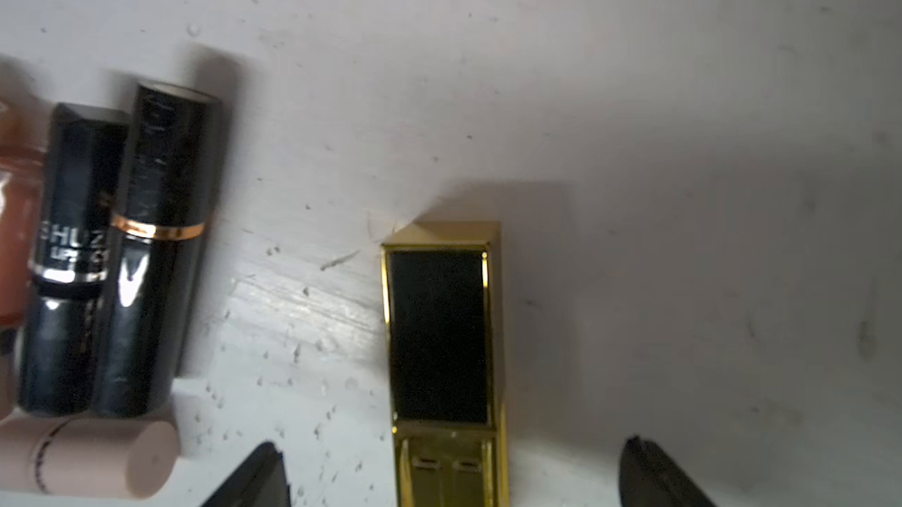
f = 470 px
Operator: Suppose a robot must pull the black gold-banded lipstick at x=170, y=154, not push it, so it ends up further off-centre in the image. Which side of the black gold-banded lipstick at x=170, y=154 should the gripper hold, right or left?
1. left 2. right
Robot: 1
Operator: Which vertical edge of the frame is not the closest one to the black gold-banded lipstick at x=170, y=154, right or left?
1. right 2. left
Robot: 1
